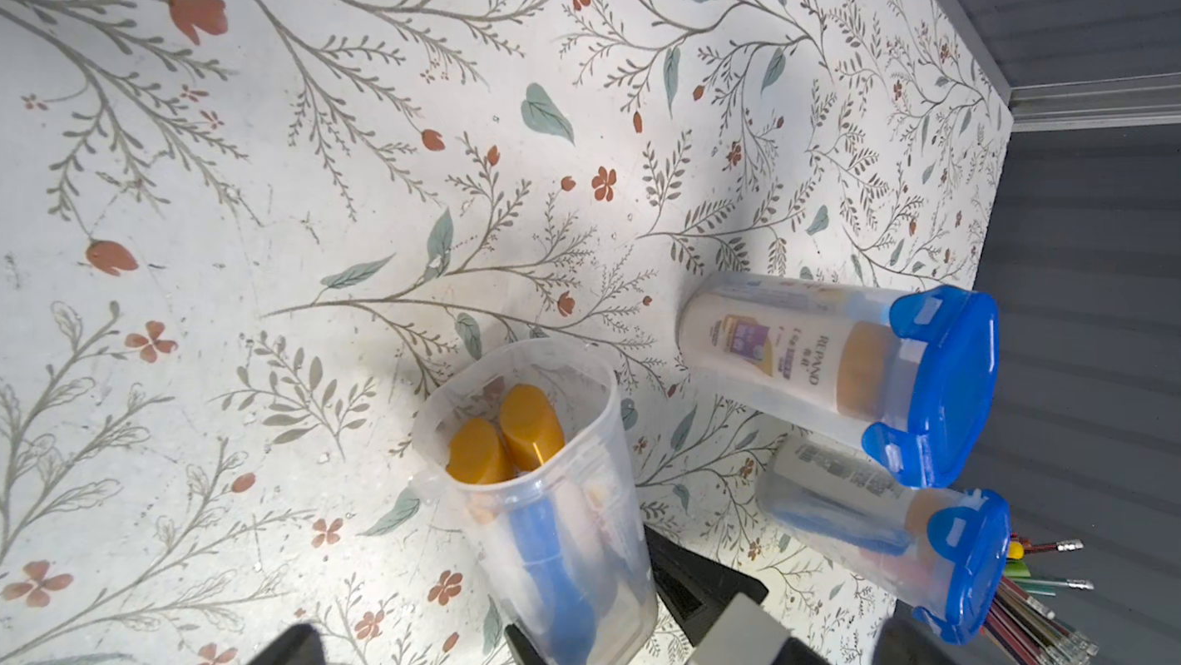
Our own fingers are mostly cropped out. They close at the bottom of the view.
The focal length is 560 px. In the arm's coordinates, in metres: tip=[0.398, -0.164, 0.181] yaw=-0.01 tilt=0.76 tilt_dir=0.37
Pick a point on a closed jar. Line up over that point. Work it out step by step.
Closed jar: pixel (830, 360)
Spot straight below the gripper: (315, 405)
Offset right in the picture ≈ 0.200 m
Offset up in the picture ≈ 0.002 m
Picture right, in the arm's axes = (cos(yaw), sin(yaw)) = (cos(-0.01), sin(-0.01)) = (1.000, -0.010)
Picture up, in the arm's axes = (-sin(yaw), cos(yaw)) = (0.010, 1.000)
Move = offset right * picture right + offset up * picture up = 0.200 * (1.000, -0.010) + 0.002 * (0.010, 1.000) = (0.200, 0.000) m
Goal = tip + move = (0.398, -0.164) + (0.200, 0.000) = (0.598, -0.164) m
Length of the move = sqrt(0.200^2 + 0.000^2) = 0.200 m
Lined up already (within 0.02 m)? 0.200 >= 0.02, so no
